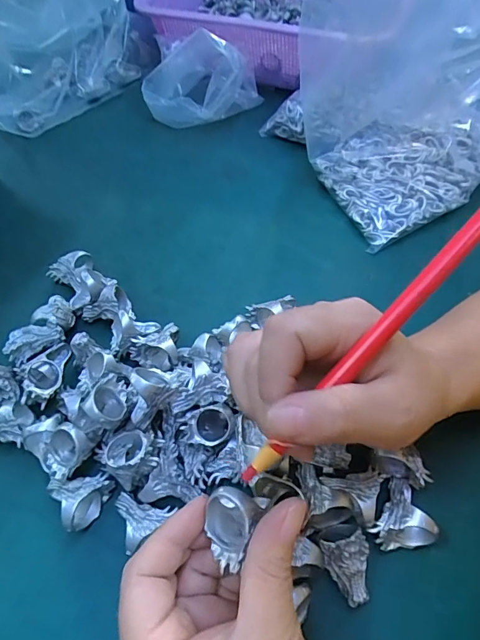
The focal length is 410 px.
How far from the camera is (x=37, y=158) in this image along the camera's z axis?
46.0 cm

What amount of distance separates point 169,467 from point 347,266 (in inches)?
8.70

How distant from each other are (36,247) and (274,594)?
1.145 ft

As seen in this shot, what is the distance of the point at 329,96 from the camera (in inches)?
16.46

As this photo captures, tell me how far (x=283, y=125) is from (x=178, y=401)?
1.096 ft

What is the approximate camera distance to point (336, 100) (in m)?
0.42

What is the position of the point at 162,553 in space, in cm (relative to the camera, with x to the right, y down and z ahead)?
(-3.2, 9.8, 17.2)

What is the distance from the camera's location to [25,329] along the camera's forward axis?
0.31 meters

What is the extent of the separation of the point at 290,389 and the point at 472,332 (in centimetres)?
13.4

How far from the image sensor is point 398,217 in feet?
1.20

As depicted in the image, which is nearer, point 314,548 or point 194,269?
point 314,548

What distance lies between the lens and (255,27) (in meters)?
0.43

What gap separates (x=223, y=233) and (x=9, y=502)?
26.7 cm

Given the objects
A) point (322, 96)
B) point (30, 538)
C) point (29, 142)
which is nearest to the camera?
point (30, 538)

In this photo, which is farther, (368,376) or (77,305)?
(77,305)

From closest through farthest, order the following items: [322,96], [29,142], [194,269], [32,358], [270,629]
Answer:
[270,629] < [32,358] < [194,269] < [322,96] < [29,142]

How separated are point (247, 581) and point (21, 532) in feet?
0.54

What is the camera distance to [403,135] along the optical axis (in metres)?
0.40

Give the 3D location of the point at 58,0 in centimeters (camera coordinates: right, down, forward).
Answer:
(-20.3, -35.7, 46.0)

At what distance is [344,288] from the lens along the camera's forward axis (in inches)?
13.62

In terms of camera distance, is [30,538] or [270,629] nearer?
[270,629]

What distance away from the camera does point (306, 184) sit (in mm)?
412

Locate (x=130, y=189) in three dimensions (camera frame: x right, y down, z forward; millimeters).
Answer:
(-115, -138, 433)
